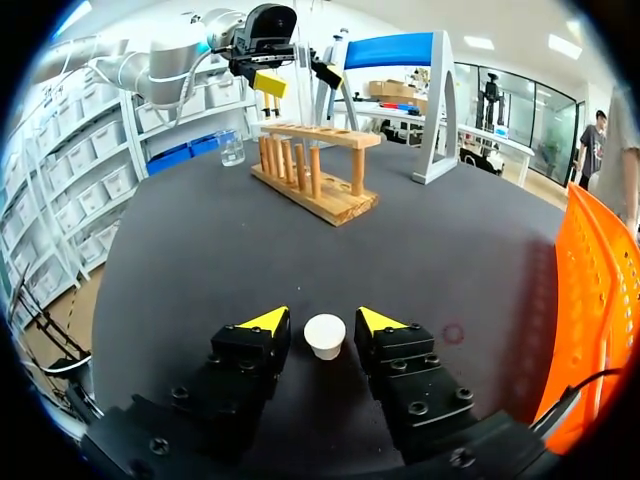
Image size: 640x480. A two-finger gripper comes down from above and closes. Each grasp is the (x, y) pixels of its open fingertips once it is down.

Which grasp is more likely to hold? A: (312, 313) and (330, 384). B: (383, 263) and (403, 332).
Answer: A

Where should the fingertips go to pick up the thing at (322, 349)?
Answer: [[289, 349], [363, 339]]

